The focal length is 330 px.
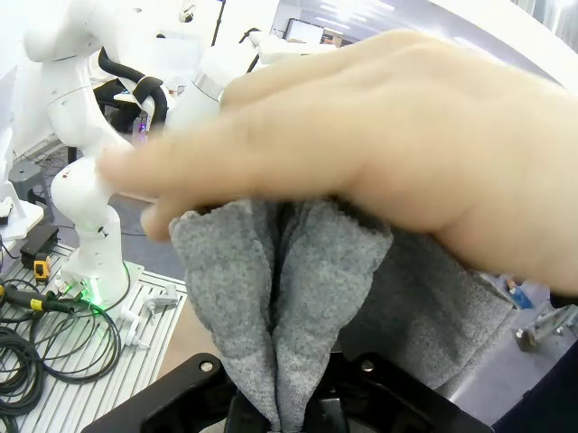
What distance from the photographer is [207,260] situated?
74 millimetres

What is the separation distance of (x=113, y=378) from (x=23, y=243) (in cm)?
53.2

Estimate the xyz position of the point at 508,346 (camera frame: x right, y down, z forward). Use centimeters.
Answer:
(177.6, 96.6, 209.8)

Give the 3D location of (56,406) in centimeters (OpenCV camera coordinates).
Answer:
(-48.9, 37.8, 48.8)

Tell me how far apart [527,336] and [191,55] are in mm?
3486

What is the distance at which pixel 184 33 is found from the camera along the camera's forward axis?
2074mm

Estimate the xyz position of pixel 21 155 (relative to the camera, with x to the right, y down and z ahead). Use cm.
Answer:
(-245.4, -65.8, 223.4)

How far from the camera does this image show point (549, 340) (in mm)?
2272

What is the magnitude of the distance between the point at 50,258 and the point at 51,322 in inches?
9.61

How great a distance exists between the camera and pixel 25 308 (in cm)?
61.9

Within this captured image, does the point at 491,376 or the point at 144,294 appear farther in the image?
the point at 491,376

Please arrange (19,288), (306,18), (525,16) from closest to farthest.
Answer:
1. (19,288)
2. (525,16)
3. (306,18)

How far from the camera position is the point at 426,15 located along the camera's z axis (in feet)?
12.68

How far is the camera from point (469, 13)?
3.10 metres

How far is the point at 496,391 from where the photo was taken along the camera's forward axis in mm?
1686

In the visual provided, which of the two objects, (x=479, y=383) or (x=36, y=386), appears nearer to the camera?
(x=36, y=386)

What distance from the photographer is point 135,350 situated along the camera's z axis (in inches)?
26.81

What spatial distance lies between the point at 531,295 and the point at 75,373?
3.99m

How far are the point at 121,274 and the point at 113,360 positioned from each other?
0.782ft

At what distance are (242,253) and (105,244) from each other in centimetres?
73.0

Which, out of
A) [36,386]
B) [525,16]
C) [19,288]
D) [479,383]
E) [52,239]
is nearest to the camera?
[36,386]

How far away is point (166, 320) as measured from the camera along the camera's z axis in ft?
2.56
